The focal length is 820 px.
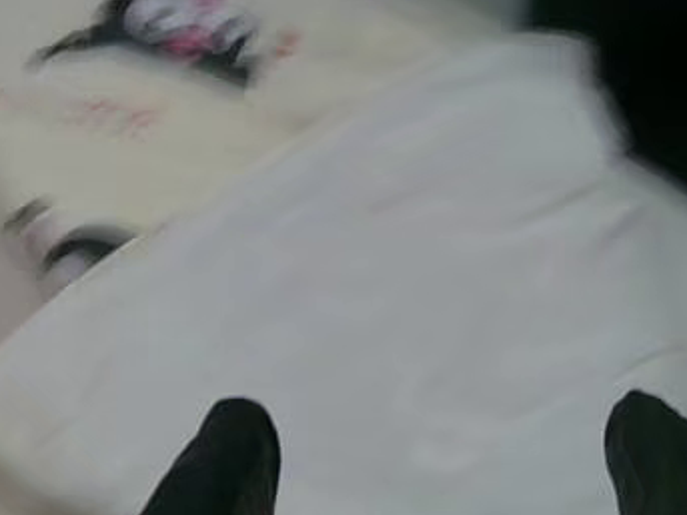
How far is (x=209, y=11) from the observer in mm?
873

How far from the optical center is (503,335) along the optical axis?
53.1 centimetres

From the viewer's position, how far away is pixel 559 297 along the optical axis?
1.835 feet

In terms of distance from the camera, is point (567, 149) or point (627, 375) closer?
point (627, 375)

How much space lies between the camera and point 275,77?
2.626 feet

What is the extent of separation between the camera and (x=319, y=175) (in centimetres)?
60.5

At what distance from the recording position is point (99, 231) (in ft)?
1.973

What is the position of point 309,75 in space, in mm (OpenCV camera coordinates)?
(-32, -173, 803)

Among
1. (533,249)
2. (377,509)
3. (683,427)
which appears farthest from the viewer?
(533,249)

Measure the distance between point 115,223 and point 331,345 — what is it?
207 mm

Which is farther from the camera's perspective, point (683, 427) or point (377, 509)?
point (377, 509)

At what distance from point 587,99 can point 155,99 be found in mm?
379

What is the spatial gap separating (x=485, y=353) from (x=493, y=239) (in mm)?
105

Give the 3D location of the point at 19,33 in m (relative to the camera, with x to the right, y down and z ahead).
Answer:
(-0.311, -0.214, 0.819)

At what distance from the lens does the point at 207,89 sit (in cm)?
77.7

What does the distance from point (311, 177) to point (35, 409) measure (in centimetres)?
25.3

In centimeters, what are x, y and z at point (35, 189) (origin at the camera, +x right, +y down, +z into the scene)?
(-23.4, -5.1, 63.9)

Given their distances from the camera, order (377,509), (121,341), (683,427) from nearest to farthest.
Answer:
(683,427), (377,509), (121,341)

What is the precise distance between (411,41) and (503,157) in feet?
0.944

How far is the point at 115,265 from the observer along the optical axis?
1.737 feet

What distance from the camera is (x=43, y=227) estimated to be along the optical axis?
0.611 m

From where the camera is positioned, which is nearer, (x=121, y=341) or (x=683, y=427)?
(x=683, y=427)

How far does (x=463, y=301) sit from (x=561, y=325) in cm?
6.8
